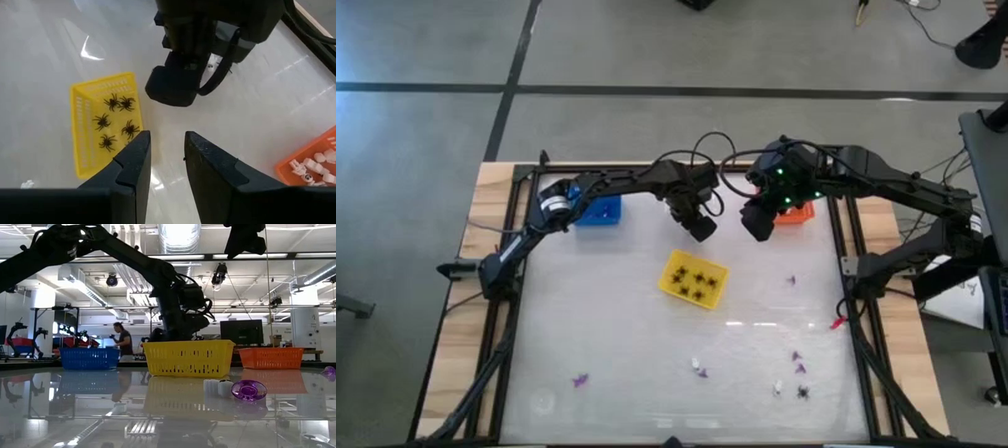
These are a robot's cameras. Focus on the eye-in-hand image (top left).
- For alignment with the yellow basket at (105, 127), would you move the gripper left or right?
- In the photo, the yellow basket at (105, 127) is found to the left of the gripper.
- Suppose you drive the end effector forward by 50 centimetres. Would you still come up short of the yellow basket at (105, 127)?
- no
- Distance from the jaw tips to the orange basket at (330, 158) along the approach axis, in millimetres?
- The gripper's remaining advance to be level with the orange basket at (330, 158) is 172 millimetres.
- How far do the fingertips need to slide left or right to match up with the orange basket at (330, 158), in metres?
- To line the gripper up with the orange basket at (330, 158), it needs to move 0.24 metres to the right.
